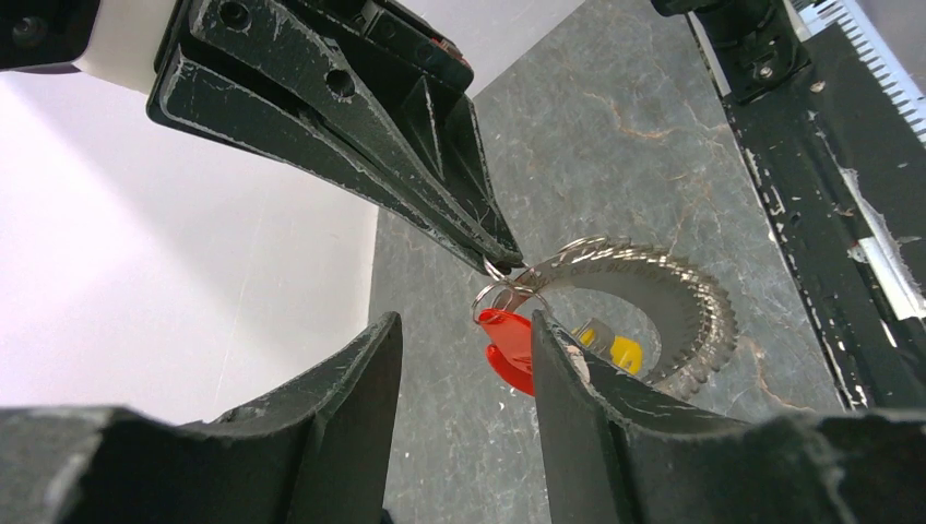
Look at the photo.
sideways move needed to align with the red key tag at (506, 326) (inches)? Right by 0.6 inches.
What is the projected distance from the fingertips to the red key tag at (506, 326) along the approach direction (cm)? 1.0 centimeters.
